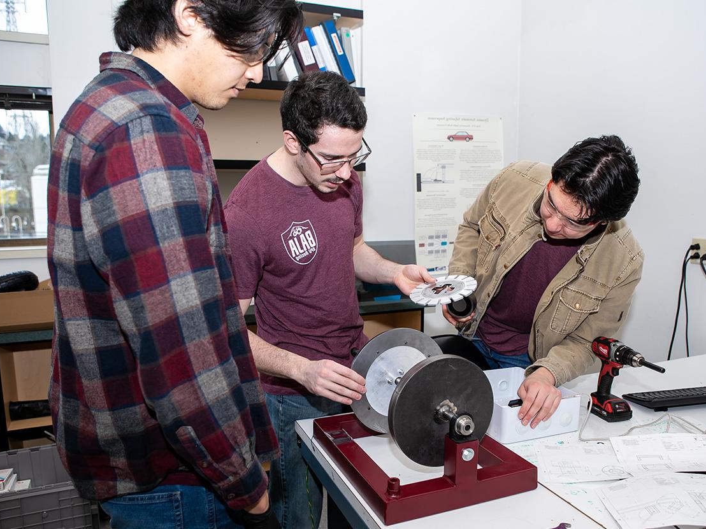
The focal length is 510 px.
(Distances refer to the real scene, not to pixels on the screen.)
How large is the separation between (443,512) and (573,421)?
1.76 feet

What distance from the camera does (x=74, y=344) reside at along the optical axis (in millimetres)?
747

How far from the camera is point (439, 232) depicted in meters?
3.16

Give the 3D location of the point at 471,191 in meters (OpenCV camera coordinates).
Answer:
(0.75, -0.46, 3.21)

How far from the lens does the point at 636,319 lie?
245 cm

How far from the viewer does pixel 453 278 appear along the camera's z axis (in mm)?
1538

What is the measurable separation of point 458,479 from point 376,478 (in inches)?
6.7

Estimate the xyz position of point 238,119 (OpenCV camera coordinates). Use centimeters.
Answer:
(-59, -76, 263)

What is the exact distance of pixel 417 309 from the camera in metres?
2.71

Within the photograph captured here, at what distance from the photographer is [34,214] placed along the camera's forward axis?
306cm

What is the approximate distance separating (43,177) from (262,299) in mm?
2345

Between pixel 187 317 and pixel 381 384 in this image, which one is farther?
pixel 381 384

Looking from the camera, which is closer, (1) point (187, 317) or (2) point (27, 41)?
(1) point (187, 317)

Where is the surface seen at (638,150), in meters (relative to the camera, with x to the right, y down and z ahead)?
(1.35, -0.54, 2.39)

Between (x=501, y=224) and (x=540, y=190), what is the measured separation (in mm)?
175

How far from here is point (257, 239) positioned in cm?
140

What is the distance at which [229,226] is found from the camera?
138 cm

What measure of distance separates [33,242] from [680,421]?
3274 mm

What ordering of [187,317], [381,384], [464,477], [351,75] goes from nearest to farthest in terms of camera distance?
[187,317] → [464,477] → [381,384] → [351,75]

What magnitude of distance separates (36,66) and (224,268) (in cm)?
288

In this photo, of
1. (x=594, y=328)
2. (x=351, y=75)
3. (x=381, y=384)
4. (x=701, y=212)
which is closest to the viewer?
(x=381, y=384)

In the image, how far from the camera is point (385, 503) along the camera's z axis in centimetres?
96
